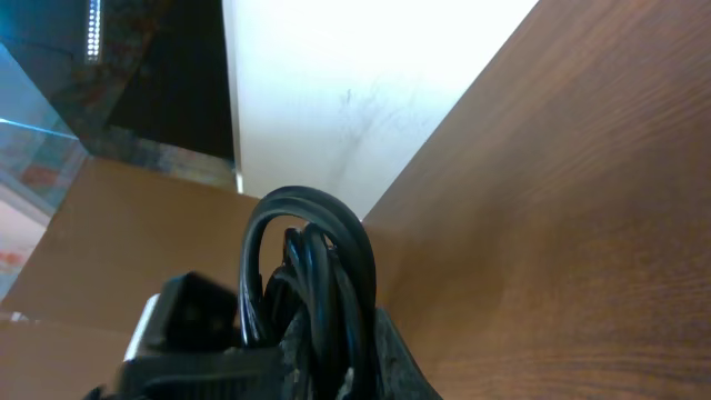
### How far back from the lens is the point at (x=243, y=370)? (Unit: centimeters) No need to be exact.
Looks like 13 centimeters.

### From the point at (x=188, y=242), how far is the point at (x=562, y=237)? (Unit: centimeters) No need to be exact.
They're about 87 centimeters apart.

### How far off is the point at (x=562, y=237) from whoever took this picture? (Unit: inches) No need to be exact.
It's roughly 12 inches from the lens.

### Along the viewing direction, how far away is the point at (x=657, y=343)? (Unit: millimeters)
It's roughly 209 millimeters from the lens.

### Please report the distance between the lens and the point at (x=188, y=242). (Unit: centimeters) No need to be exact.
Its depth is about 93 centimeters.

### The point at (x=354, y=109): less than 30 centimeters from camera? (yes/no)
No

